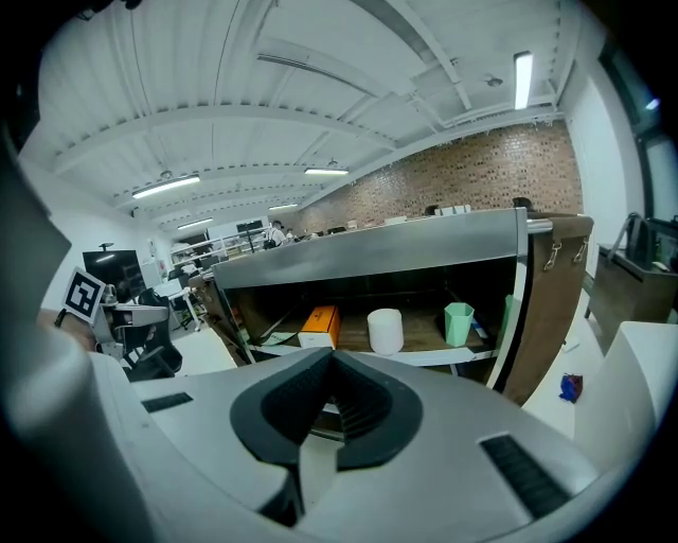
- true distance the spot at pixel (281, 141) to the white cup at (385, 331): 126.1 inches
- camera range to the white cup at (385, 331): 13.6 inches
- the spot at pixel (262, 268) vs the spot at pixel (222, 151) nearer: the spot at pixel (262, 268)
